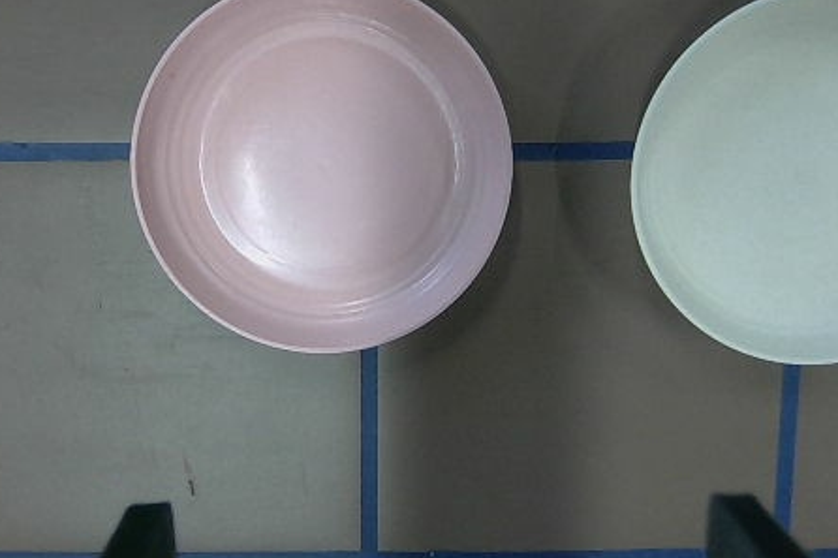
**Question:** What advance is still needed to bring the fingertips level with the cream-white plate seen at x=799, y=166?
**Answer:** around 32.6 centimeters

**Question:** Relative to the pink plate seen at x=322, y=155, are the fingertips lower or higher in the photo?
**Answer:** lower

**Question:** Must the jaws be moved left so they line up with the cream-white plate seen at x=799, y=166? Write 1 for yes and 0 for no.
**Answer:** 0

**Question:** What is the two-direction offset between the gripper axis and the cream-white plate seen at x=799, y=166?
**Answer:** right by 22.2 centimeters, then up by 4.3 centimeters

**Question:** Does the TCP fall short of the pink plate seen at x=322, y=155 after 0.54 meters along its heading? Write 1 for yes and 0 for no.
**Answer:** 0

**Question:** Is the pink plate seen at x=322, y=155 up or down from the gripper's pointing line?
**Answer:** up

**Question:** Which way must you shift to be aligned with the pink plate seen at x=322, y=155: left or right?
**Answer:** left

